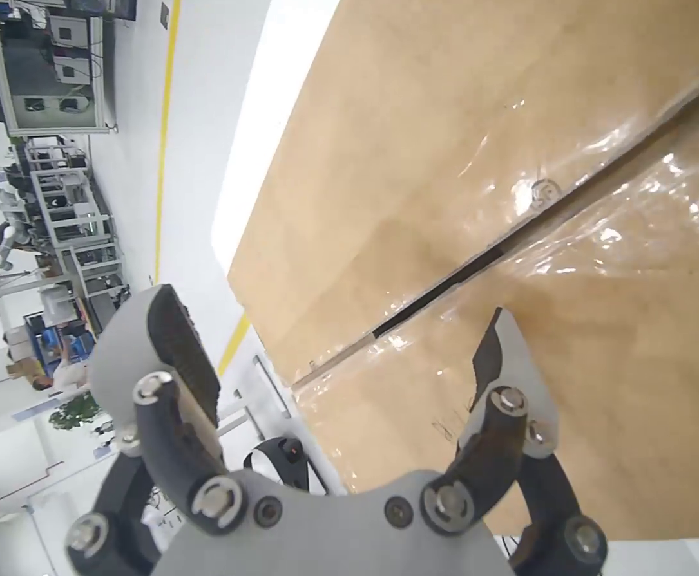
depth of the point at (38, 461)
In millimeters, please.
4891 millimeters.
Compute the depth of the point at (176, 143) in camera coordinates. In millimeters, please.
2053 millimeters.
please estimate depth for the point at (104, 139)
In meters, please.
3.260 meters.
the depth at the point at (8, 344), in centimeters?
411.5 centimeters.
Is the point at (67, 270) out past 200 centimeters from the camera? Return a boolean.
True
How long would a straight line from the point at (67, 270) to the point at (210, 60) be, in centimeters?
442.8 centimeters.
